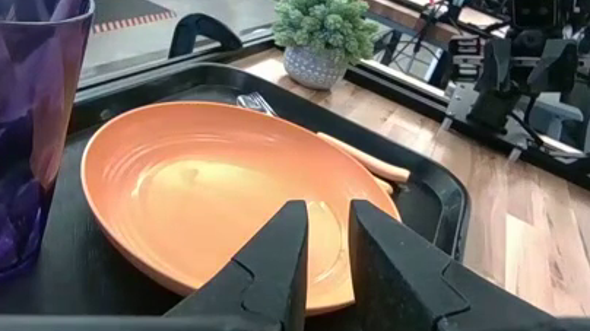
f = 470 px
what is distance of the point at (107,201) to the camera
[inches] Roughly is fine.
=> 13
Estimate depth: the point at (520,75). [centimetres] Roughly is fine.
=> 56
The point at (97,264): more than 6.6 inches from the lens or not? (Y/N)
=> Y
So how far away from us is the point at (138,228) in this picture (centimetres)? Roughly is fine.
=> 32
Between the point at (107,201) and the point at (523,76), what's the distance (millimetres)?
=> 484
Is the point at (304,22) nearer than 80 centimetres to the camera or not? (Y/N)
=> Y
